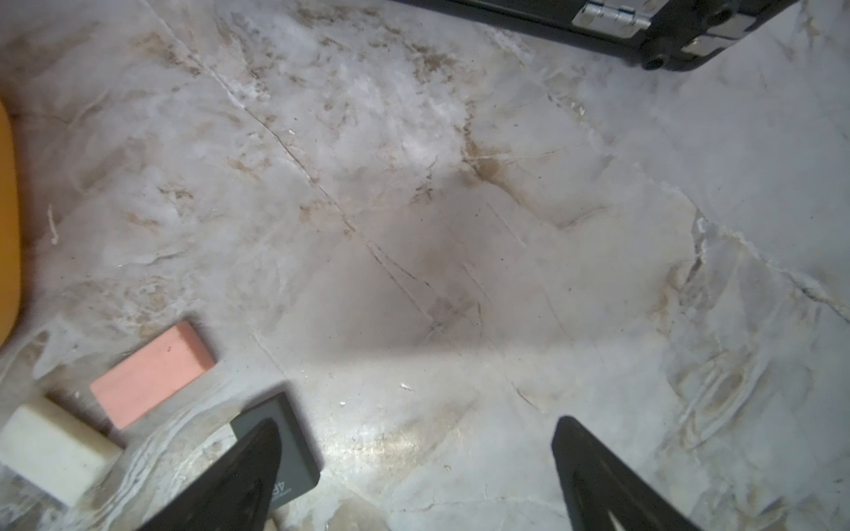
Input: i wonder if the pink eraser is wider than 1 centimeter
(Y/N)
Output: Y
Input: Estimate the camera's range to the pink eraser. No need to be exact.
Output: 14 centimeters.
